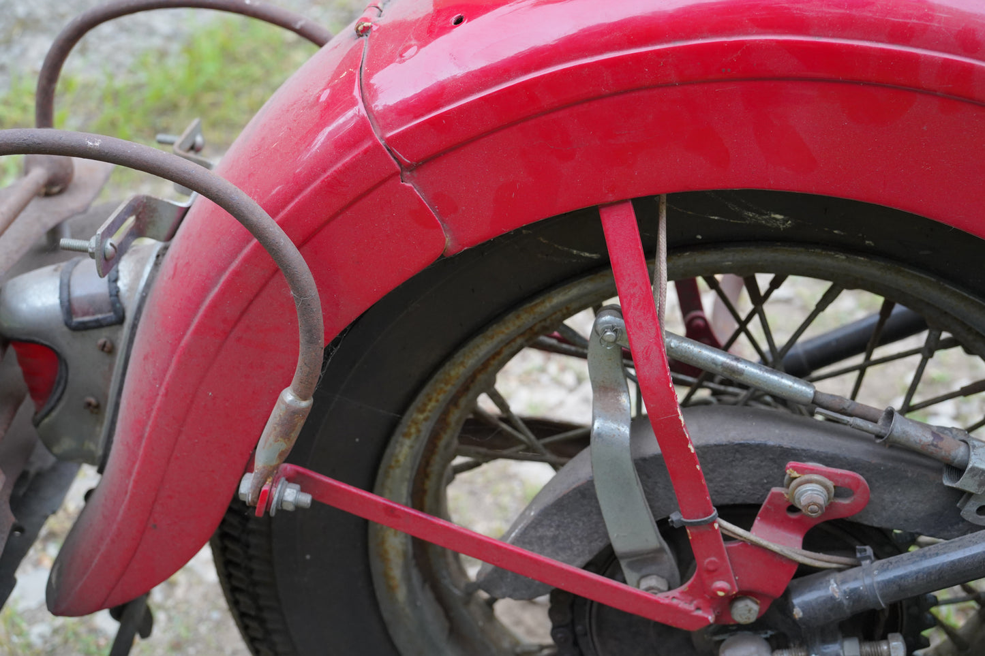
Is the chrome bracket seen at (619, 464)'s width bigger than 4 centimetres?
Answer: No
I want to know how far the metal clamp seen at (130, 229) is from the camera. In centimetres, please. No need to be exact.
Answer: 78 centimetres
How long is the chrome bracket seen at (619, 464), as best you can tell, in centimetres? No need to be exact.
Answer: 17 centimetres
